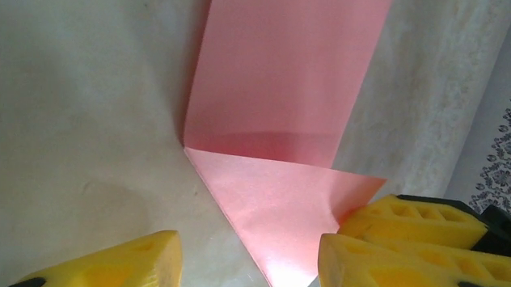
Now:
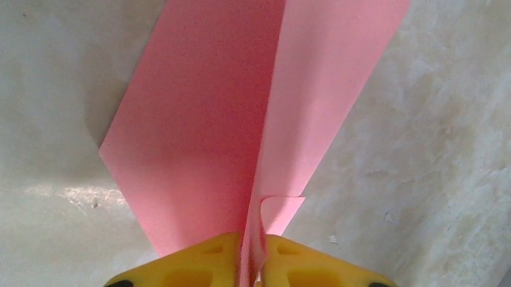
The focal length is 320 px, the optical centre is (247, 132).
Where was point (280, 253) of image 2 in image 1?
on the gripper
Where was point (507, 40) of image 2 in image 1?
out of view
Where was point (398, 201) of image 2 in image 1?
[387, 147]
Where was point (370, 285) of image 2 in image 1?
on the gripper
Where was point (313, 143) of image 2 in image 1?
[342, 104]
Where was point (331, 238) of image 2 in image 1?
hidden
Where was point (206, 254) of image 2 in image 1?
on the gripper
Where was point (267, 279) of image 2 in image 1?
on the gripper
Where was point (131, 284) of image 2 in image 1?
on the gripper
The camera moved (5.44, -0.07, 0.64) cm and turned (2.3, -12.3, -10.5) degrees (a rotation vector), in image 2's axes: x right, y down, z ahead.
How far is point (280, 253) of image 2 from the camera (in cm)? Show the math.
Same point in image 1: it moves with the camera, so can't triangulate
Depth ≈ 7.8 cm
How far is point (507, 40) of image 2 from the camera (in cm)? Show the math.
Same point in image 1: out of view, so can't triangulate
Depth ≈ 20.6 cm
